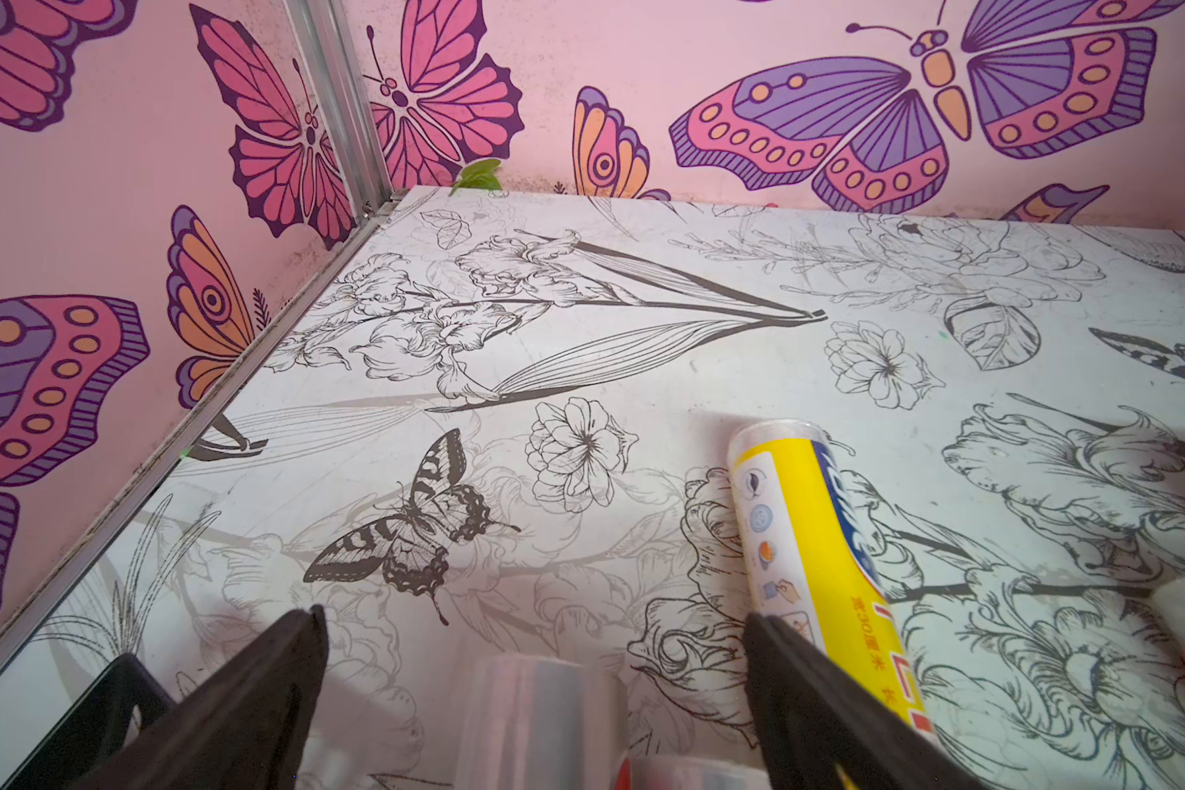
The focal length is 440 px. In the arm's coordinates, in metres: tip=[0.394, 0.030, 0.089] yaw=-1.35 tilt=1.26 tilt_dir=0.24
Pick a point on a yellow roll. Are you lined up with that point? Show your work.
Yellow roll: at (814, 547)
Going straight down, the gripper lands at: (545, 721)
Gap right in the picture ~ 0.092 m
Gap up in the picture ~ 0.038 m
Picture right, in the arm's axes = (cos(yaw), sin(yaw)) = (cos(-1.35), sin(-1.35)) = (0.219, -0.976)
Picture up, in the arm's axes = (-sin(yaw), cos(yaw)) = (0.976, 0.219)
Move = gap right * picture right + gap up * picture up = 0.092 * (0.219, -0.976) + 0.038 * (0.976, 0.219) = (0.057, -0.081) m
New position = tip + move = (0.394, 0.030) + (0.057, -0.081) = (0.451, -0.051) m
Length of the move = sqrt(0.057**2 + (-0.081)**2) = 0.099 m
Lined up (within 0.02 m)? 0.099 >= 0.02, so no
